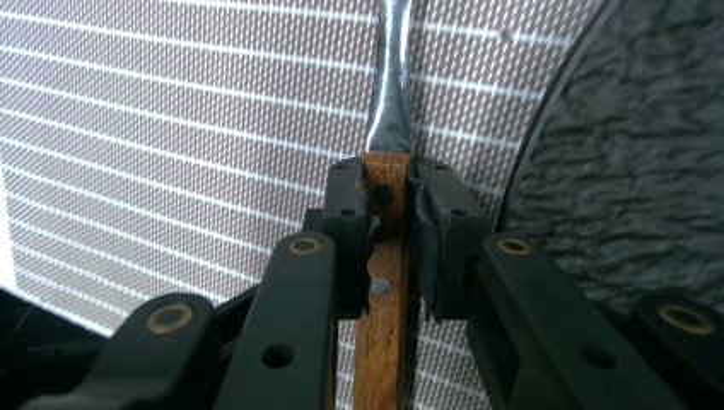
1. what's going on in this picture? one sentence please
a black gripper is around the wooden handle of a metal utensil, over a striped woven surface with a dark, textured round-edged object on the right.
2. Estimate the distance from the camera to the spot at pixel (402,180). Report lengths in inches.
Approx. 3.7 in
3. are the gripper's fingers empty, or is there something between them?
there's something between them.
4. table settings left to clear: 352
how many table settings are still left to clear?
352 table settings
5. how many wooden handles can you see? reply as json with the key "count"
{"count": 1}
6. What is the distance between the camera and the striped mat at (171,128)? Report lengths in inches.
Approx. 5.2 in
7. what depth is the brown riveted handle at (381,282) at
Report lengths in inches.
Approx. 3.9 in
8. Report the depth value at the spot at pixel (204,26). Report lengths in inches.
Approx. 4.6 in
